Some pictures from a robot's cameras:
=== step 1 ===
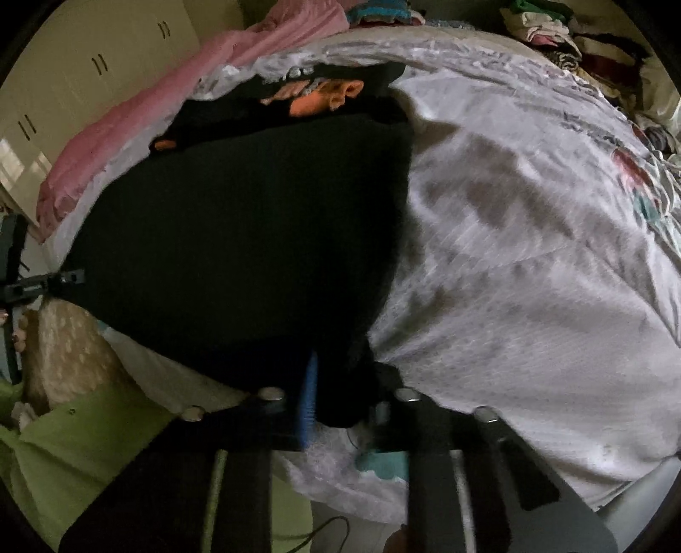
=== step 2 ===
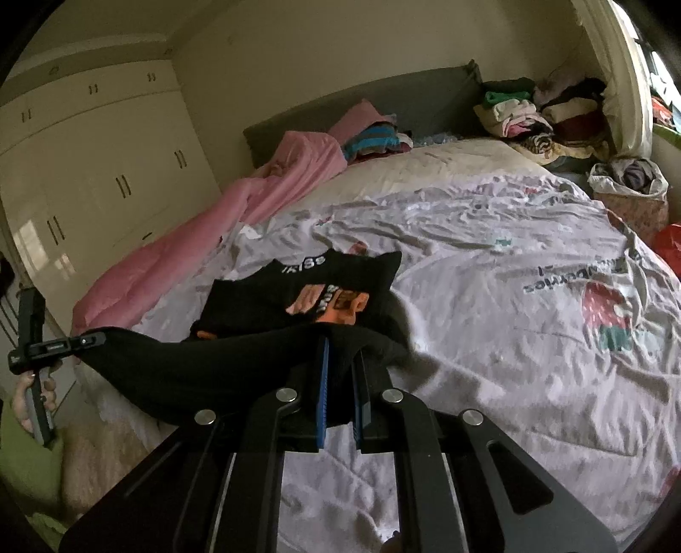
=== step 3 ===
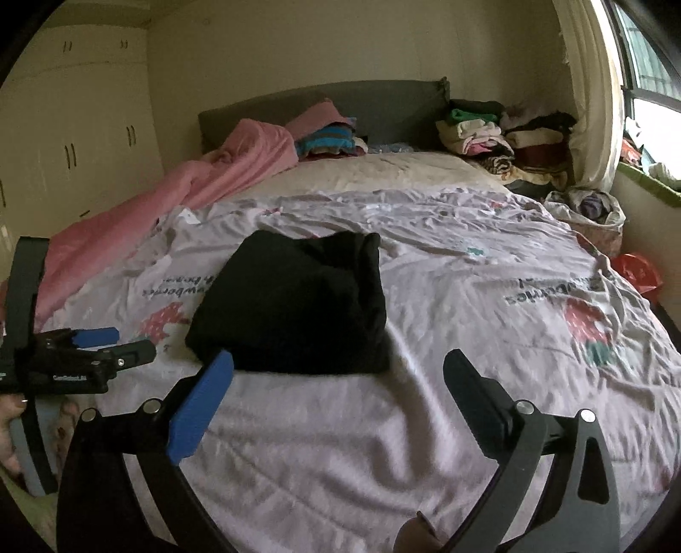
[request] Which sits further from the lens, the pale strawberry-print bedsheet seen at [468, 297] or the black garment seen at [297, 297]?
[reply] The pale strawberry-print bedsheet
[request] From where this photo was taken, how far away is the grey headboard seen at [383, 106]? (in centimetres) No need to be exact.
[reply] Approx. 164 centimeters
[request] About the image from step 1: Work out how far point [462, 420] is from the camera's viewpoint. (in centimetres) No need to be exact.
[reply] Approx. 7 centimeters
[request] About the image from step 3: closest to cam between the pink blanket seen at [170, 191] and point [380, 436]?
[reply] Point [380, 436]
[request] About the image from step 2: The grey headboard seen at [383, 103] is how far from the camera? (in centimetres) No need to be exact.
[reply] Approx. 166 centimeters
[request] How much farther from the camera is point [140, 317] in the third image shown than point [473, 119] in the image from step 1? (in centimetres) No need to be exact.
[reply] 14 centimeters
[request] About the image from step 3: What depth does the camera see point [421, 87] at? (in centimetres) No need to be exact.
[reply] Approx. 156 centimeters
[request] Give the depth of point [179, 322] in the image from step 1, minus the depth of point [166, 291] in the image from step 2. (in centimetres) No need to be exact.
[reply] -56 centimeters
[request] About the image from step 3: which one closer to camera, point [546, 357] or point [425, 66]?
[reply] Point [546, 357]
